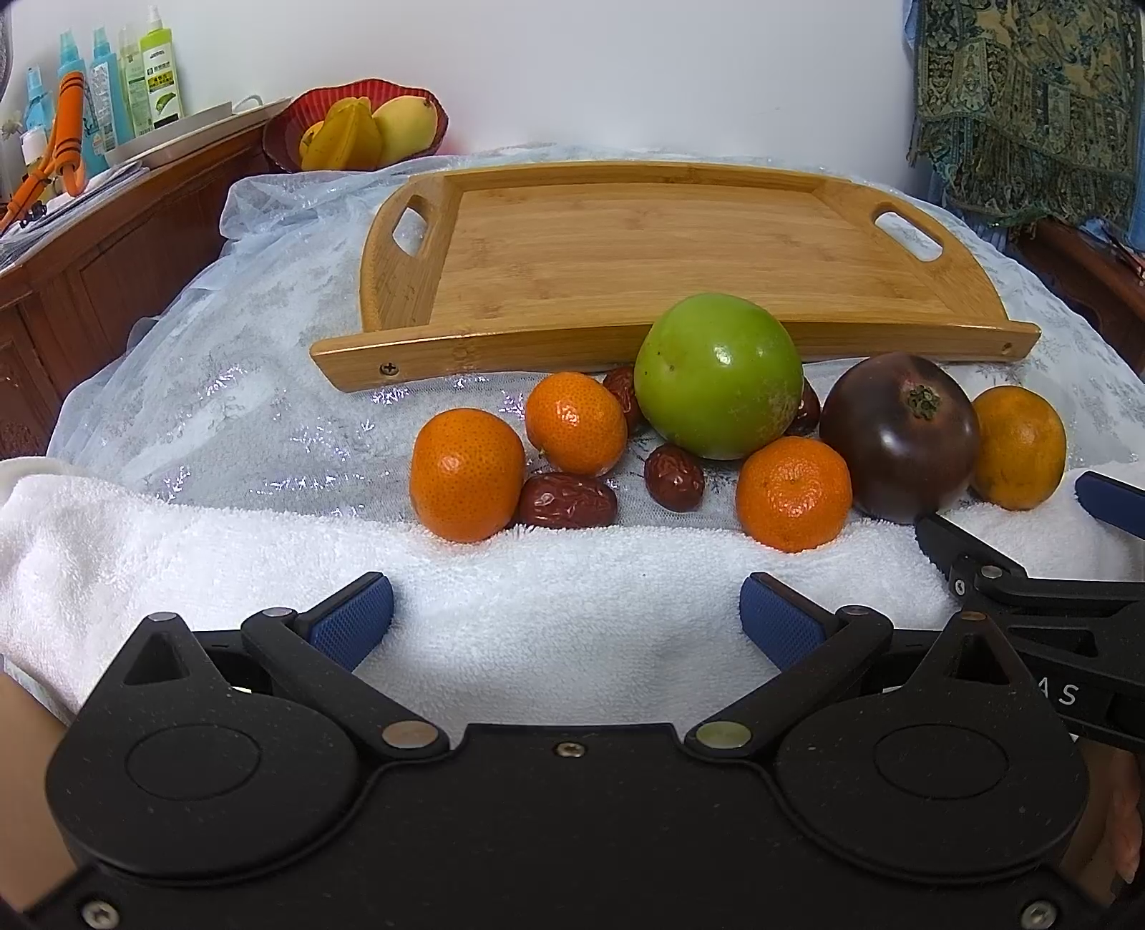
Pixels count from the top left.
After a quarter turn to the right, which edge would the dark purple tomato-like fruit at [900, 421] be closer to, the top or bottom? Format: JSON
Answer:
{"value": "bottom"}
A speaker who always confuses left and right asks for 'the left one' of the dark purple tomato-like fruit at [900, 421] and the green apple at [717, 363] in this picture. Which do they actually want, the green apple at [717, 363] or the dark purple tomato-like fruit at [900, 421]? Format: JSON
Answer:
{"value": "the dark purple tomato-like fruit"}
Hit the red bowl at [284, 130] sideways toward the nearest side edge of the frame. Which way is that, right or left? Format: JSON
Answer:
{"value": "left"}
